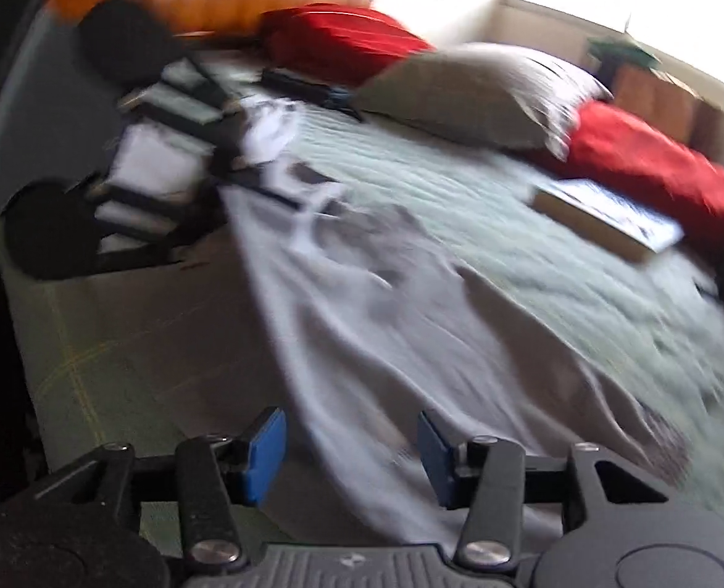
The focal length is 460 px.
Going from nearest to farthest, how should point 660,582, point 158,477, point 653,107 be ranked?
point 660,582 → point 158,477 → point 653,107

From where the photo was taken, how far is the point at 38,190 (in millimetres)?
147

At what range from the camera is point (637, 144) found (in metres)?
0.836

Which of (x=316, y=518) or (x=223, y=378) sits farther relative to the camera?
(x=223, y=378)

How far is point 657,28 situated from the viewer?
1786mm

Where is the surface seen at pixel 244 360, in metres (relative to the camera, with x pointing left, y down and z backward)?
(0.059, 0.033, -0.224)

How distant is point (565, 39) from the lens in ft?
7.022

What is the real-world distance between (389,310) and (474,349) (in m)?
0.054

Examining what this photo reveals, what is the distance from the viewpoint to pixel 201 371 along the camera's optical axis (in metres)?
0.214

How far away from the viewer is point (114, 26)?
14.4 cm

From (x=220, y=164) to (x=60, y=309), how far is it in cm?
13.8

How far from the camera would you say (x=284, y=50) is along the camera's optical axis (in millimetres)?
1186

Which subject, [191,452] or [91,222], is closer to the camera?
[191,452]

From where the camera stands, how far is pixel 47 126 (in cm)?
14.0

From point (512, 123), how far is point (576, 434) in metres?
0.653

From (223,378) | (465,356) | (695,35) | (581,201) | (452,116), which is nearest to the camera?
(223,378)

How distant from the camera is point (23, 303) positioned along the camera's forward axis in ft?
0.773

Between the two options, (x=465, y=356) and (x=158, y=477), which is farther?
(x=465, y=356)

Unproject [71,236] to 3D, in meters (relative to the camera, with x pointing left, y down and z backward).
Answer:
(0.119, -0.025, -0.162)

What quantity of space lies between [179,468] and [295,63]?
1291mm

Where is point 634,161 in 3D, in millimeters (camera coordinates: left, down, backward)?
(-531, -263, -759)

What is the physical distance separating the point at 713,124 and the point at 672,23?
878 millimetres

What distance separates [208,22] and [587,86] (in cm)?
117.8
